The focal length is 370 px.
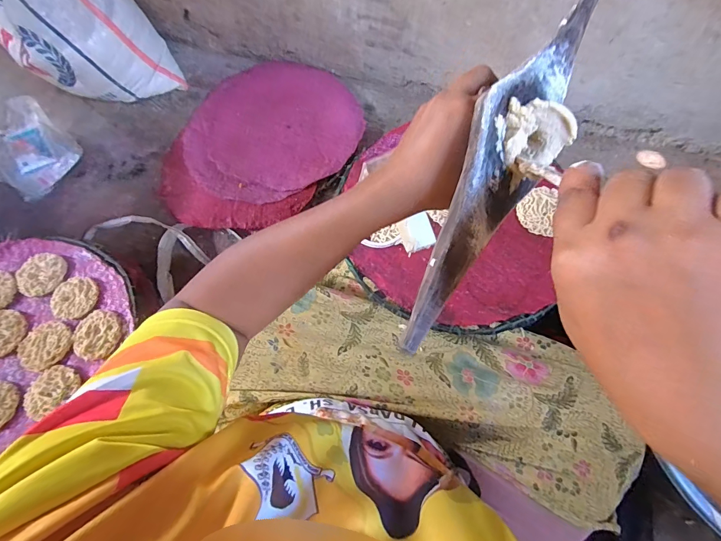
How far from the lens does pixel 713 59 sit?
0.639 metres

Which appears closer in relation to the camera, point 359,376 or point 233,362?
point 233,362

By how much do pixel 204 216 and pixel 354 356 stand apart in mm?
468

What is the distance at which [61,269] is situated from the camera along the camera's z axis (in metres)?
0.635

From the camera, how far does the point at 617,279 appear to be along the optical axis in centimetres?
14.6

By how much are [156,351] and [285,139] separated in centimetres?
68.8

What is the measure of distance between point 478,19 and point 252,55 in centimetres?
57.1

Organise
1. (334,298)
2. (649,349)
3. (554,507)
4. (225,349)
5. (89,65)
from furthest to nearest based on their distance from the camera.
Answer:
(89,65) > (334,298) > (554,507) > (225,349) > (649,349)

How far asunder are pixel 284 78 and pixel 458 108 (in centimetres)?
78.9

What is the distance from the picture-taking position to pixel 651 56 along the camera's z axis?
0.669 meters

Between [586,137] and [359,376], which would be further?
[586,137]

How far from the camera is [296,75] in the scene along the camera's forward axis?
89.0 cm

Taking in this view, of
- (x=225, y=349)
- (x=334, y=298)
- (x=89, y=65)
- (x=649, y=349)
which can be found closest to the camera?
(x=649, y=349)

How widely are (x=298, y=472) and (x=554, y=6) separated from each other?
0.798 meters

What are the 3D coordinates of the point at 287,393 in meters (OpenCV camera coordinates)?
(-0.097, 0.163, 0.494)

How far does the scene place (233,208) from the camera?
0.777 meters

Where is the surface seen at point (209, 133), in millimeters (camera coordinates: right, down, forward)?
(-355, -323, 877)

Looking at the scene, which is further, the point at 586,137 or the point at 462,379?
the point at 586,137

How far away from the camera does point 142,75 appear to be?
0.885 meters

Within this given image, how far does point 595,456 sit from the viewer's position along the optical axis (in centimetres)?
44.8

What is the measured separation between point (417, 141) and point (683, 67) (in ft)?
2.373

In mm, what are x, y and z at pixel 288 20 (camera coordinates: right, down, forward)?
(-161, -559, 836)

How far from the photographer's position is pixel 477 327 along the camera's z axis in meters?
0.475
